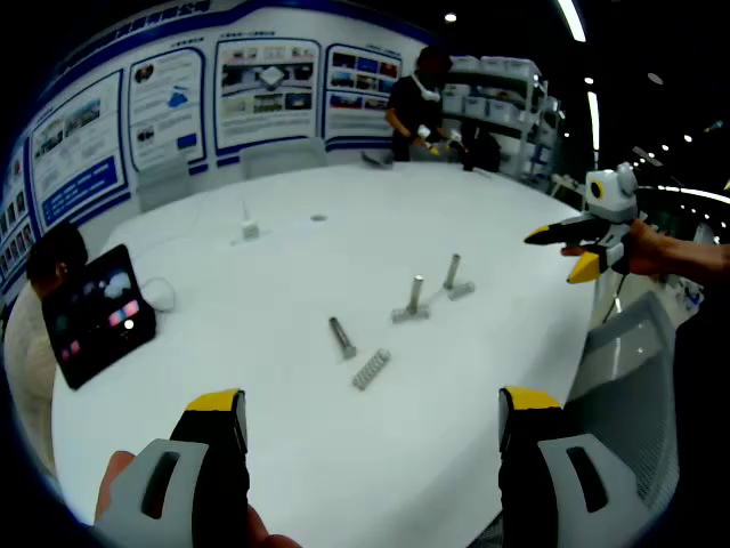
When point (343,147) and point (456,333) are compared by camera distance, the farther is point (343,147).
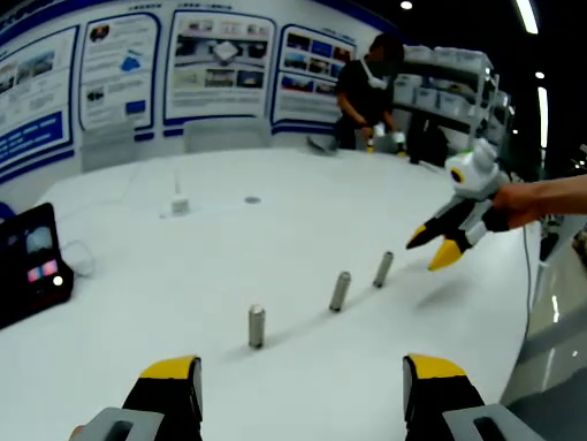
When point (385,388) and point (422,328) are compared by camera distance, the farther is point (422,328).
